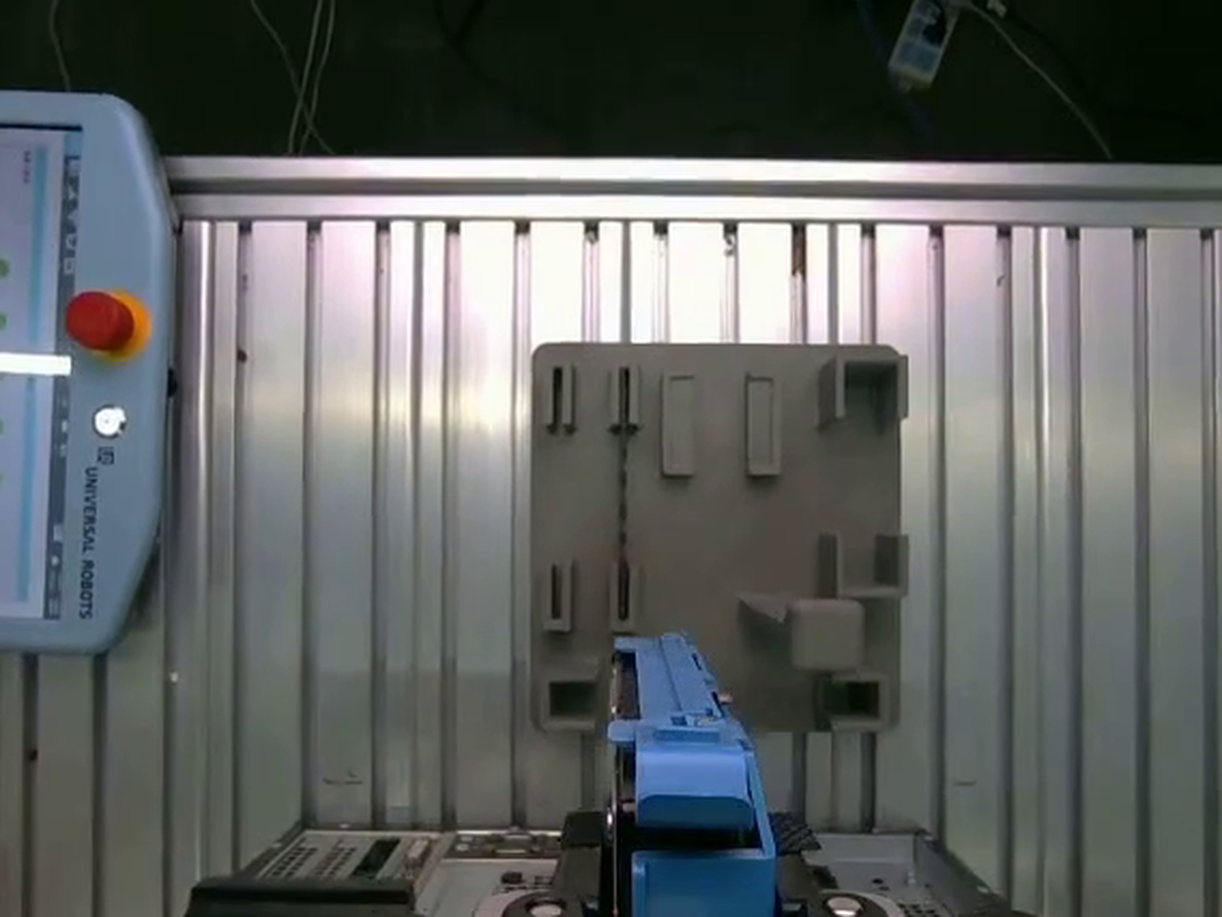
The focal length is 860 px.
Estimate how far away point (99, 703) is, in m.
0.487
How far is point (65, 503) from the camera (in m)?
0.447
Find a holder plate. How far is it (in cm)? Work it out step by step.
Position in the image: (716, 540)
Edge pixels: (531, 541), (907, 541)
Apparent size = 907 - 531 = 376 px
Actual size ≈ 20.3 cm
Depth = focal length * actual size / apparent size = 860 * 20.3 / 376 = 46.4 cm
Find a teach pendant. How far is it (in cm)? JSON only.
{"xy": [28, 366], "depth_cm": 45.0}
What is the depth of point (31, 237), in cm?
45.1
